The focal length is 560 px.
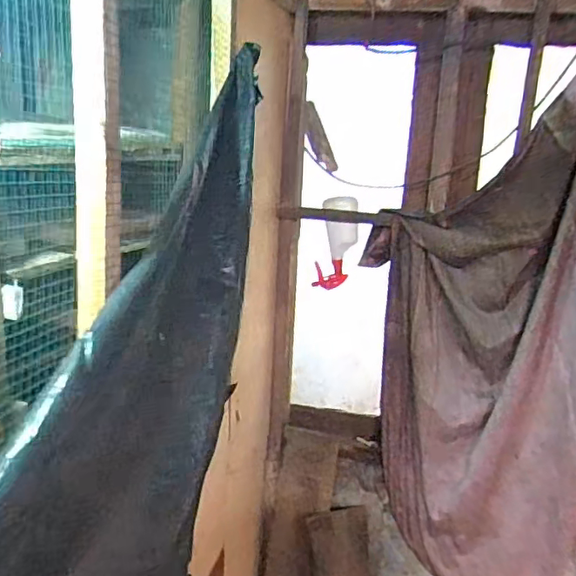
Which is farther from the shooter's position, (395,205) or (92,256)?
(395,205)

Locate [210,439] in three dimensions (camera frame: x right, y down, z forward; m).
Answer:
(-0.153, 0.301, 1.109)

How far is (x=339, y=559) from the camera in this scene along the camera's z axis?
167.3cm

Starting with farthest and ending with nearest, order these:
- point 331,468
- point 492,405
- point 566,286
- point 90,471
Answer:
point 331,468
point 492,405
point 566,286
point 90,471

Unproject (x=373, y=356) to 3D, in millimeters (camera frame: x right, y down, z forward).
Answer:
(243, 193, 1581)

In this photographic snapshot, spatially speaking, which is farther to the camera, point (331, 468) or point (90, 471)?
point (331, 468)

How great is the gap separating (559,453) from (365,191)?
0.849 metres

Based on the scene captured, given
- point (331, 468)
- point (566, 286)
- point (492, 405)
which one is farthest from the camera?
point (331, 468)

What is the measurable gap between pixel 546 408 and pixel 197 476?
888 mm

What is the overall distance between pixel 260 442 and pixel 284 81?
1006mm

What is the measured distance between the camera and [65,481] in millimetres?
649

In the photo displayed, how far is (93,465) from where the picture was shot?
71.1cm

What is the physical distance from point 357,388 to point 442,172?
0.653 metres

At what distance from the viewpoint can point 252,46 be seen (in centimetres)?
113.0

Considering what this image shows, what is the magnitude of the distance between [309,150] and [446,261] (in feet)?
1.592

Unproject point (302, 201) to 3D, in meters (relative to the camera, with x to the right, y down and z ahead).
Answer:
(0.041, -0.246, 1.589)

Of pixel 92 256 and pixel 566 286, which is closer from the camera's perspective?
pixel 92 256

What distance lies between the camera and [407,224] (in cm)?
142.2

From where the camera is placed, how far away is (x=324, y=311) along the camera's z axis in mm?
1655

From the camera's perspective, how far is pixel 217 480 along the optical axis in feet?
4.454

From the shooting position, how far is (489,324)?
1444 mm

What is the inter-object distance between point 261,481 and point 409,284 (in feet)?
2.371

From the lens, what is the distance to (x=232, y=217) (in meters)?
1.057
